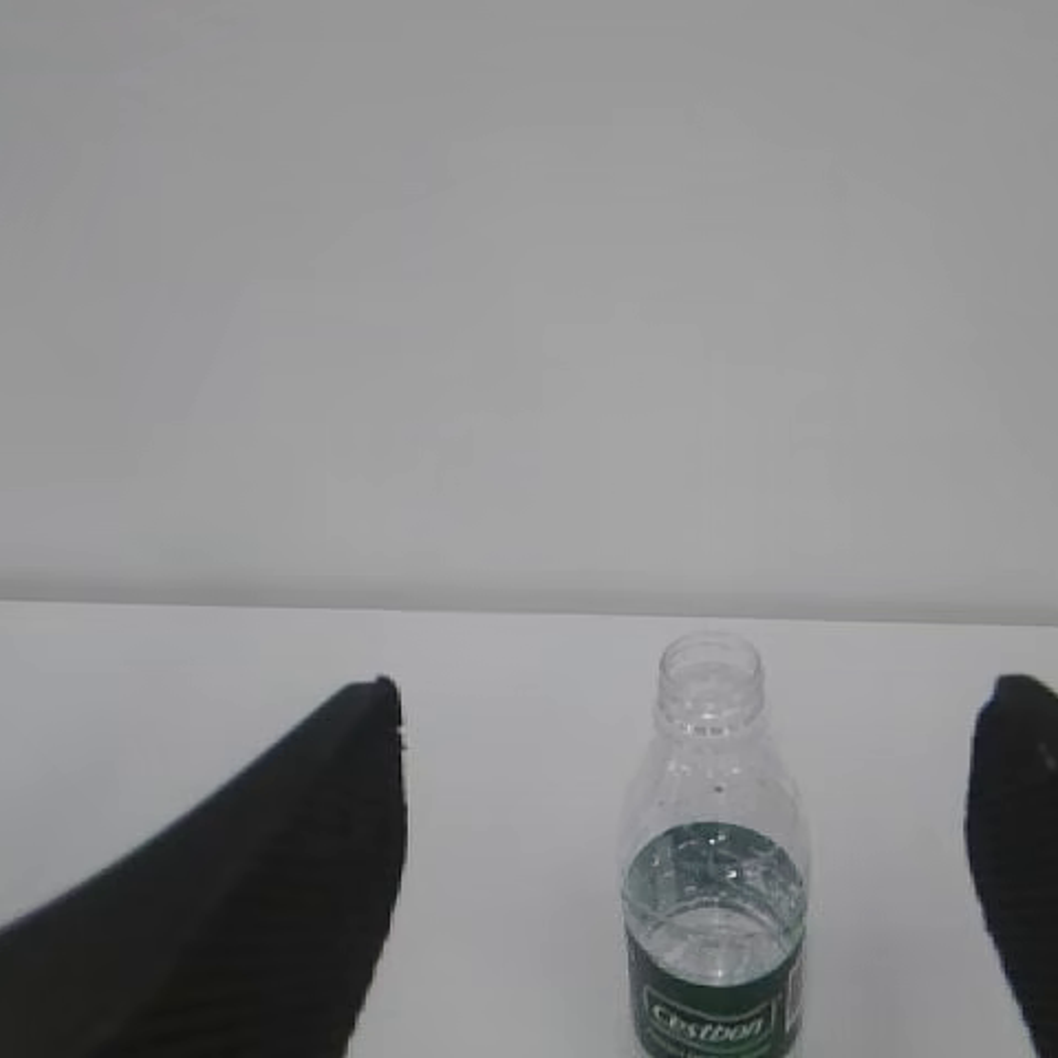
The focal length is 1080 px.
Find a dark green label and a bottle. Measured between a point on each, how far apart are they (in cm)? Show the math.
Dark green label: pixel (686, 1019), depth ≈ 32.5 cm
Bottle: pixel (715, 843), depth ≈ 30.1 cm
Difference in the image plane ≈ 6.1 cm
Depth difference = 32.5 - 30.1 = 2.4 cm
Distance = √(difference in the image plane² + depth difference²) = √(6.1² + 2.4²) = 6.6 cm
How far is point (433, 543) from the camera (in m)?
0.594
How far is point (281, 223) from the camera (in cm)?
50.2
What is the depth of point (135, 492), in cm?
58.6
